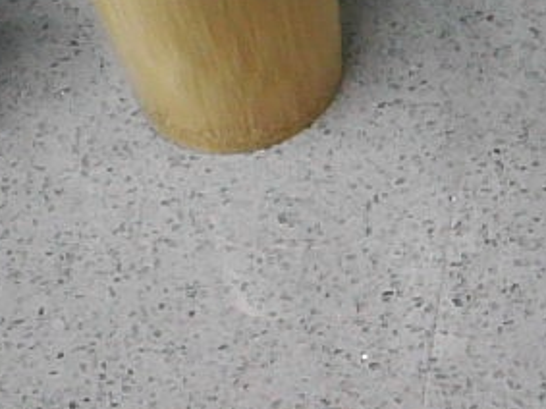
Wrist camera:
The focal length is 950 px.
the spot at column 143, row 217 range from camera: 32.6 cm
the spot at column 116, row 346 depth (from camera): 30.1 cm
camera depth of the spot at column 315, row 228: 31.4 cm
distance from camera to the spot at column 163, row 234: 32.2 cm
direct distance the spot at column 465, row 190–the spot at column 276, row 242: 6.6 cm
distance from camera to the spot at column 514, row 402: 27.2 cm
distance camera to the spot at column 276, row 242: 31.4 cm
